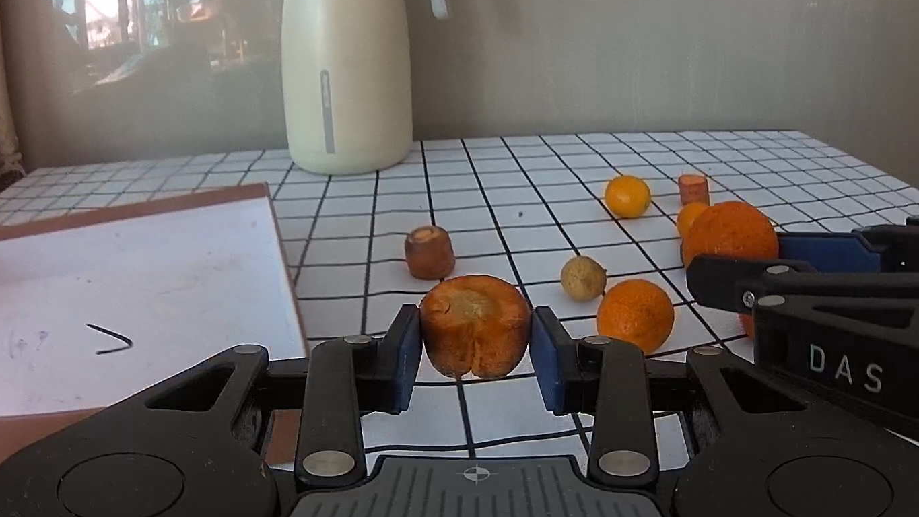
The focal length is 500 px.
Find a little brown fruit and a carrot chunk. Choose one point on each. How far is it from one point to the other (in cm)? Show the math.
Little brown fruit: pixel (584, 277), depth ≈ 27.6 cm
Carrot chunk: pixel (476, 324), depth ≈ 13.7 cm
Gap across the image ≈ 6.1 cm
Depth gap = 27.6 - 13.7 = 13.9 cm
Straight-line distance = sqrt(gap across the image^2 + depth gap^2) = sqrt(6.1^2 + 13.9^2) = 15.2 cm
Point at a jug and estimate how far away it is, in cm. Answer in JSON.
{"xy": [347, 38], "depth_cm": 43.6}
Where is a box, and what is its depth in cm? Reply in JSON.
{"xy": [108, 304], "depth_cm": 25.5}
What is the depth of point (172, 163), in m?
0.522
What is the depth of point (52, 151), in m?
0.546
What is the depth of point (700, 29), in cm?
61.6
